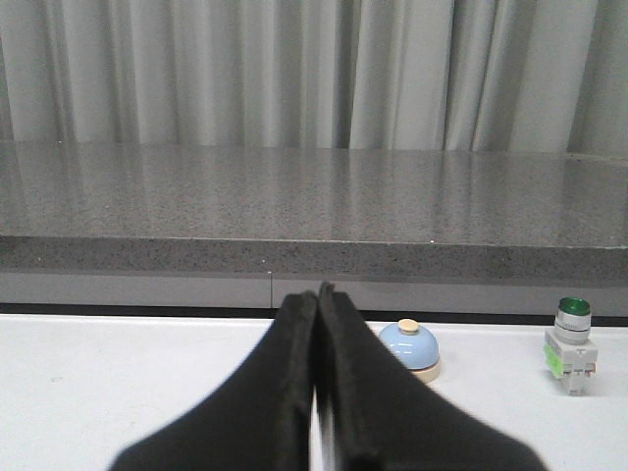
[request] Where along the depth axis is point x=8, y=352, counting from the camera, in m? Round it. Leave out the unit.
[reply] 0.48
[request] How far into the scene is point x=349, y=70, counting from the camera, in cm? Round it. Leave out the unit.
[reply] 109
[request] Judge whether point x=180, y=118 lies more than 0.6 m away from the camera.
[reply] Yes
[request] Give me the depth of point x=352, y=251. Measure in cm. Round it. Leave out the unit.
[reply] 52
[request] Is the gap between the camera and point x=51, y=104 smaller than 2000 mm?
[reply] Yes
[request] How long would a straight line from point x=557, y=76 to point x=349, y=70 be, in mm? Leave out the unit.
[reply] 464
